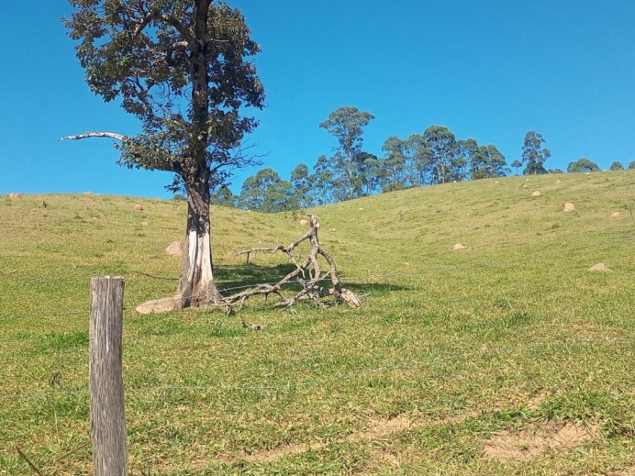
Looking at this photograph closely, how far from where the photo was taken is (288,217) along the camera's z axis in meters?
49.1

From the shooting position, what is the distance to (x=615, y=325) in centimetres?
1233

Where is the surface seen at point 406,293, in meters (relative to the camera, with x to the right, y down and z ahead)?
(2.66, 1.62, 18.74)

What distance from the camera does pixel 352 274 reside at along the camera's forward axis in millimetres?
25887

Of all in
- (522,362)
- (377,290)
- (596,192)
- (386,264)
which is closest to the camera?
(522,362)

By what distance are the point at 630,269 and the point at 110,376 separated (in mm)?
20387

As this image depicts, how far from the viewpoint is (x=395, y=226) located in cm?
4879

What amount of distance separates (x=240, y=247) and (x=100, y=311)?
27902 millimetres

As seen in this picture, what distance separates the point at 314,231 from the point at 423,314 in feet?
11.6

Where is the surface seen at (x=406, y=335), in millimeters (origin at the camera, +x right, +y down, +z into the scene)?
(1733, 1889, 12391)

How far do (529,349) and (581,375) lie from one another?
1.69 metres

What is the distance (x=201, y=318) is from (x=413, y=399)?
8458 millimetres

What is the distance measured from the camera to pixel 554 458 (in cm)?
683

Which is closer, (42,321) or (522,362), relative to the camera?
(522,362)

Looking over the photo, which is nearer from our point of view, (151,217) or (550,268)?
(550,268)

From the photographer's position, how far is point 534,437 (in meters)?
7.33

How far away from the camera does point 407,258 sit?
32.7m

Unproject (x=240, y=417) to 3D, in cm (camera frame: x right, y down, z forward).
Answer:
(-98, 230, 821)

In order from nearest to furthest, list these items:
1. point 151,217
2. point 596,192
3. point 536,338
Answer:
point 536,338 < point 151,217 < point 596,192

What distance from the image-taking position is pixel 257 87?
20.8m

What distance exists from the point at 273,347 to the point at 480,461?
5.90m

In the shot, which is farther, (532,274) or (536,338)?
(532,274)

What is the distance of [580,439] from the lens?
23.7ft
